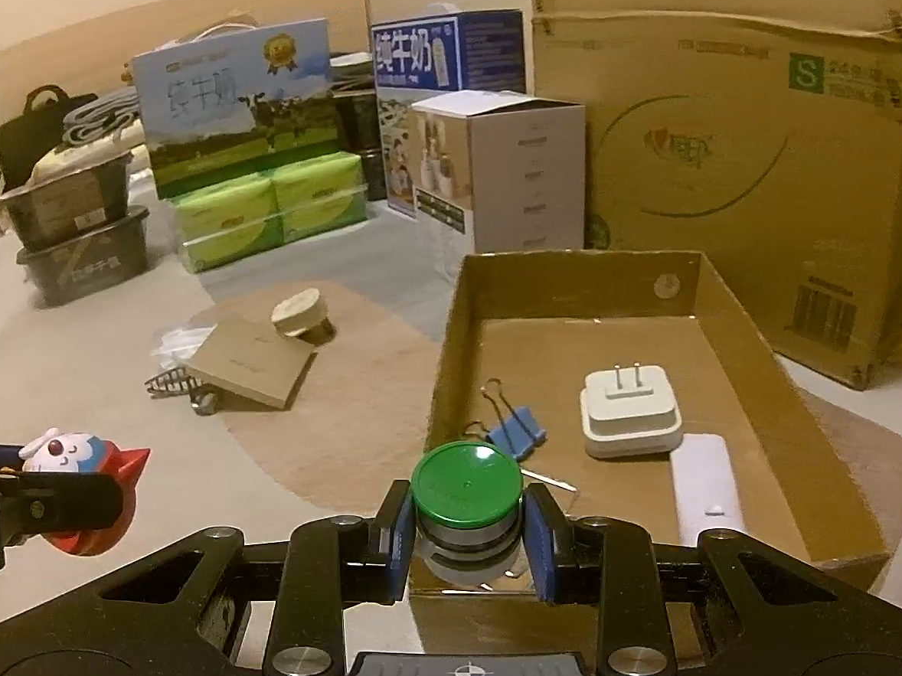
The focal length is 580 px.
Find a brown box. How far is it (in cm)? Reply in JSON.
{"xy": [591, 311], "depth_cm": 49.8}
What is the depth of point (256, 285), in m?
0.619
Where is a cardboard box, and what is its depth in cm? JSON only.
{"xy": [501, 159], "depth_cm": 48.9}
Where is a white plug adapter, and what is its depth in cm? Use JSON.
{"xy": [629, 408], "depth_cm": 34.4}
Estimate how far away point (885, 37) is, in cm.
26.0
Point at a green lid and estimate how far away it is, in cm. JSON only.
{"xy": [463, 484], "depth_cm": 12.9}
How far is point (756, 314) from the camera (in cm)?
44.5
